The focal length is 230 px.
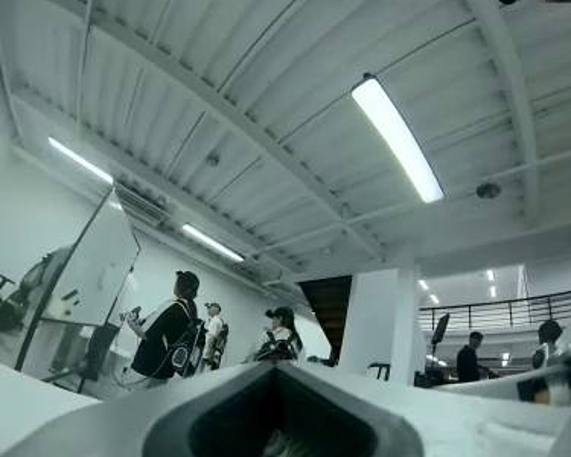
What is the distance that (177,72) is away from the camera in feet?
5.057

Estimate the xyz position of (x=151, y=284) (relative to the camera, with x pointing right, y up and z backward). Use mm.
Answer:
(-2322, -945, -3535)

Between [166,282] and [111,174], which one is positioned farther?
[166,282]

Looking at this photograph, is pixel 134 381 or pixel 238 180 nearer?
pixel 134 381

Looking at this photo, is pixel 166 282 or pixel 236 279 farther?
pixel 236 279

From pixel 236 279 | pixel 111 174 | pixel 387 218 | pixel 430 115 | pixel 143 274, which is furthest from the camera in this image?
pixel 236 279

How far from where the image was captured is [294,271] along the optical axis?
4081 millimetres

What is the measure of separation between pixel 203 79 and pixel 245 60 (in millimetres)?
432

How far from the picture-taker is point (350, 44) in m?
1.295

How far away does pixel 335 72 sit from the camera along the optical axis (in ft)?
4.857

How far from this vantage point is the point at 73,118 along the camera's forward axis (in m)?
2.214

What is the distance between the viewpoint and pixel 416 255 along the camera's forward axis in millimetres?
2662

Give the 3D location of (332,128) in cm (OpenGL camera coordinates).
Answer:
(40.3, 84.8, -187.6)

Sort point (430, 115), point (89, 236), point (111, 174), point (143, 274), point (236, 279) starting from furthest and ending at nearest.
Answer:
point (236, 279) > point (143, 274) > point (111, 174) > point (430, 115) > point (89, 236)

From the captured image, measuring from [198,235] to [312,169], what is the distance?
79.86 inches

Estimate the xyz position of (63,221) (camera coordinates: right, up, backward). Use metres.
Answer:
(-3.547, 0.180, -2.774)

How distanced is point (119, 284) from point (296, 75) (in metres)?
2.299

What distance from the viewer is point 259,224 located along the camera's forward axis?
343.8cm

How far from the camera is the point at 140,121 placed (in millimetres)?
2177

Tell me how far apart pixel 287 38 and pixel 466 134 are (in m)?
1.524

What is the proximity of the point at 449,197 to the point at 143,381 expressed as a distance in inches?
122.04

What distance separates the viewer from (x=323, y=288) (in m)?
4.018

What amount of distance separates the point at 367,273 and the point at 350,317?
2.455 feet
